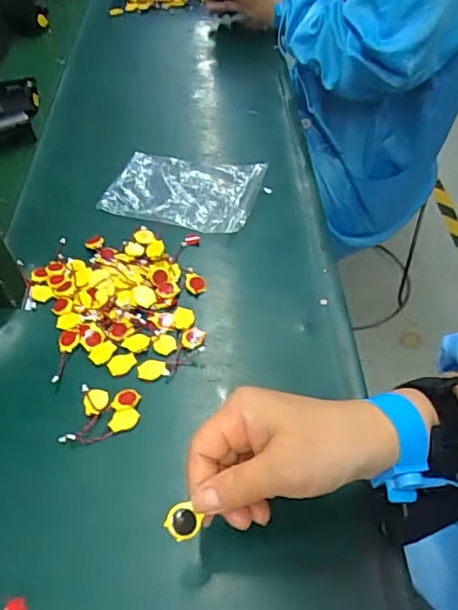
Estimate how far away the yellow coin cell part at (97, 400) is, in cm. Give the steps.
Endpoints: (96, 388), (96, 414)
Real span ≈ 2.2 cm
Span in the image = 414 - 388 = 26 px
Focal length ≈ 520 px
Distance from the camera = focal length * real span / span in the image = 520 * 2.2 / 26 = 44.0 cm
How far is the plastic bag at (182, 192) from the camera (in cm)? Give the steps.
Endpoints: (107, 187), (255, 201)
Real span ≈ 17.4 cm
Span in the image = sqrt((255 - 107)^2 + (201 - 187)^2) = 149 px
Distance from the camera = focal length * real span / span in the image = 520 * 17.4 / 149 = 60.7 cm
